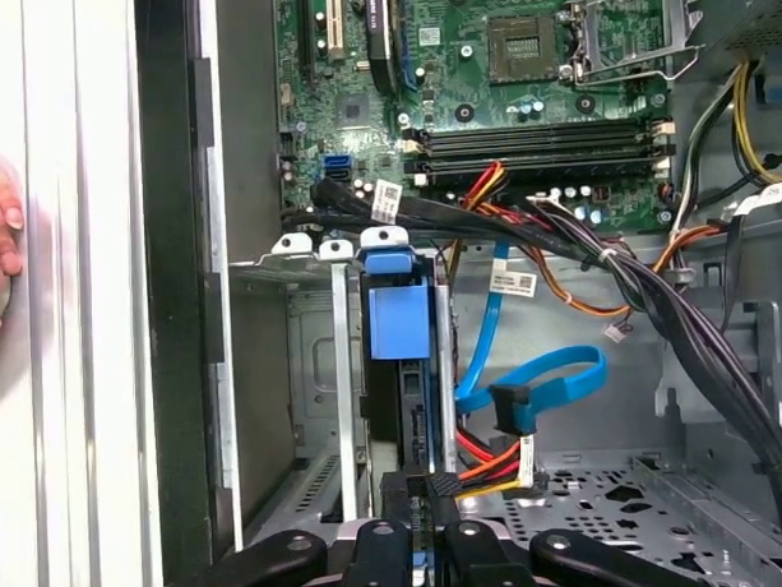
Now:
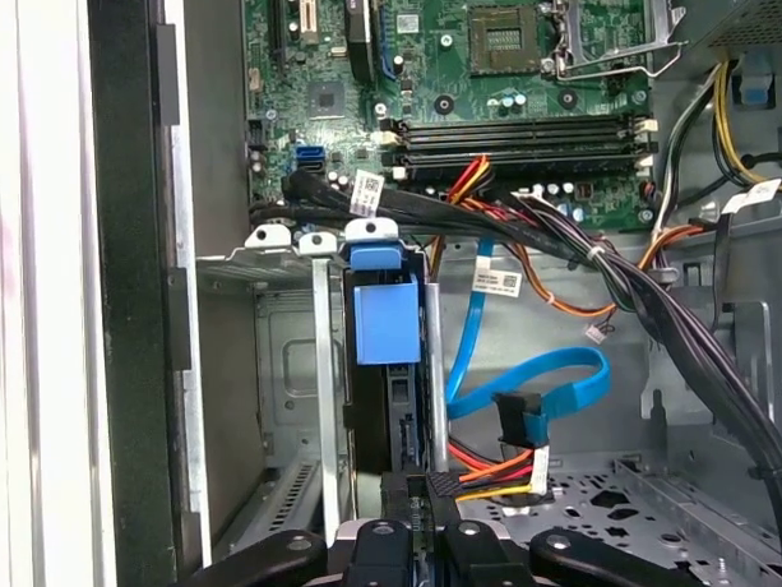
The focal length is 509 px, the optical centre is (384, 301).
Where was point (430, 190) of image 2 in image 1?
[450, 195]
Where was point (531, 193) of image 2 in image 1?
[547, 197]
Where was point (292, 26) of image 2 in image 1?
[320, 43]
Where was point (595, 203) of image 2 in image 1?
[613, 205]
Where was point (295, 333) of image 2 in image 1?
[323, 331]
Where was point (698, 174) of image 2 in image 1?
[720, 174]
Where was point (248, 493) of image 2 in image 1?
[279, 479]
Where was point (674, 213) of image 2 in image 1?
[693, 214]
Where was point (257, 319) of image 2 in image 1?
[289, 318]
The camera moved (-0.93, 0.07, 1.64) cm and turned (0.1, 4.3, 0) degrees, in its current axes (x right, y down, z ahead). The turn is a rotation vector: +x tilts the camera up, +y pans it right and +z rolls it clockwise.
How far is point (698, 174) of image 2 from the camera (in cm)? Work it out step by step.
Same point in image 1: (720, 174)
Lens distortion: small
With the camera's turn undone = (720, 174) rotated by (-0.1, -4.3, 0) degrees = (668, 181)
Parallax in x = 668 - 698 = -30 px
Pixels from centre = 668 - 384 = 284 px
Depth = (focal length * move right - pixels from centre * move ahead) / parallax = (509 * (-0.93) - 284 * 1.64) / (-30) = (-473.37 - 465.76) / (-30) = -939.13 / (-30) = 31.3 cm
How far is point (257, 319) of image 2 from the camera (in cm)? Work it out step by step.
Same point in image 1: (289, 318)
Lens distortion: small
With the camera's turn undone = (289, 318) rotated by (-0.1, -4.3, 0) degrees = (249, 319)
Parallax in x = 249 - 257 = -8 px, too small to triangulate
Depth: about 31.9 cm
